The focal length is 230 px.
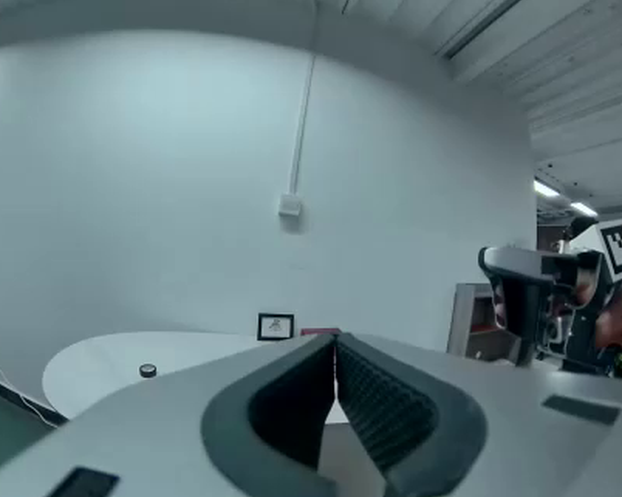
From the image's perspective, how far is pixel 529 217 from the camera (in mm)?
1410

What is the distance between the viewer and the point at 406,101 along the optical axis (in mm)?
1125

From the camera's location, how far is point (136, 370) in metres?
0.574

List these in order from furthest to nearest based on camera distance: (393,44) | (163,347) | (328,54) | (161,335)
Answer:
1. (393,44)
2. (328,54)
3. (161,335)
4. (163,347)

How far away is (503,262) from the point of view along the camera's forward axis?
19.1 centimetres

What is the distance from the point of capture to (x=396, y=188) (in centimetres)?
112.3

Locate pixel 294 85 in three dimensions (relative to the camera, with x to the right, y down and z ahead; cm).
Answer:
(-9.0, -79.5, 98.7)

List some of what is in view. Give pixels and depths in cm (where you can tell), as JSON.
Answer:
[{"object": "worktop", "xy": [92, 369]}, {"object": "pot", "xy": [147, 369], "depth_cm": 59.6}]

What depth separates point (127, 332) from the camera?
877mm

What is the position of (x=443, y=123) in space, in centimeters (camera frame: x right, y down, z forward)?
(81.6, -76.5, 118.7)

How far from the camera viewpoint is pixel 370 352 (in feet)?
0.307

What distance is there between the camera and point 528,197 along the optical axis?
140.3 centimetres

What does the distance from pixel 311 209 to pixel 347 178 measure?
0.763ft

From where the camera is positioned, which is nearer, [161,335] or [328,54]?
[161,335]

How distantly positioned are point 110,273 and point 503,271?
1252mm

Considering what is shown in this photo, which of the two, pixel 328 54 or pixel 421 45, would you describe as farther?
pixel 421 45

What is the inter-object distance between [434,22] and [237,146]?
145.9 centimetres

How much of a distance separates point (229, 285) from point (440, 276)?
1088 mm
